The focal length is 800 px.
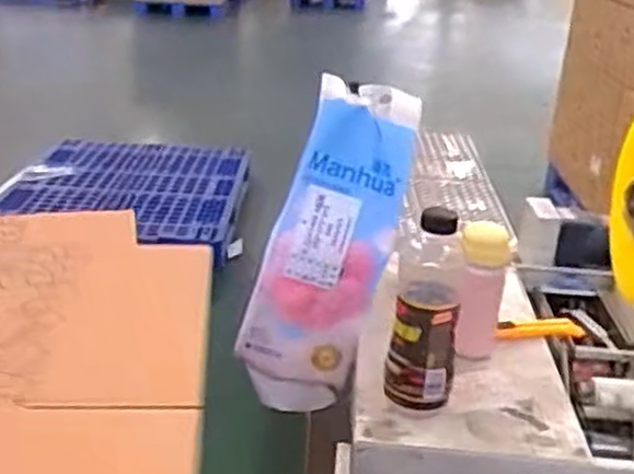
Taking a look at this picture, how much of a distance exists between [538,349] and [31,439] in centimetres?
70.3

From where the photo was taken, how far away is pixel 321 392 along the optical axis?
1100mm

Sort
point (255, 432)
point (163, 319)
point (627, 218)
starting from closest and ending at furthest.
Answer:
point (163, 319)
point (627, 218)
point (255, 432)

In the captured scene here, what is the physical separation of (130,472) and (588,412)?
0.665 meters

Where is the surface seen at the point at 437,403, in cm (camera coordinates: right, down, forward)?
(13.7, 19.0, 91.3)

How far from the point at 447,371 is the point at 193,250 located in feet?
1.059

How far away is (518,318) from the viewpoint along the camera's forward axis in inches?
46.87

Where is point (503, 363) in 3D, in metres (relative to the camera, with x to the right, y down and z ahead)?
(0.243, 0.166, 1.049)

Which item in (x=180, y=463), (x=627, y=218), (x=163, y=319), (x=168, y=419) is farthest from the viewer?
(x=627, y=218)

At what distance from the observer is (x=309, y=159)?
3.487ft

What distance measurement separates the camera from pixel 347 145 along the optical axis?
1.061m

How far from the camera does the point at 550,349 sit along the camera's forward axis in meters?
1.109

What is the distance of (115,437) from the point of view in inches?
24.30

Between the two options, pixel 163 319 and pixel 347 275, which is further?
pixel 347 275

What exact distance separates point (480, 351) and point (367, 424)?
0.720 ft

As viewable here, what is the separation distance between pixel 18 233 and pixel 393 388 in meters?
0.485

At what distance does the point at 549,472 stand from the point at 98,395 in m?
0.504

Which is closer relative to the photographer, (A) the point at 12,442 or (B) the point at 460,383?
(A) the point at 12,442

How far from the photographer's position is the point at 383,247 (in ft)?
3.477

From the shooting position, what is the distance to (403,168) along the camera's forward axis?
41.99 inches

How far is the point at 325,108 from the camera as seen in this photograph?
107.7 centimetres

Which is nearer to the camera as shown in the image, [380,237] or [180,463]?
[180,463]

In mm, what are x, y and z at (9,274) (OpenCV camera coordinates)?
(-326, 39, 842)
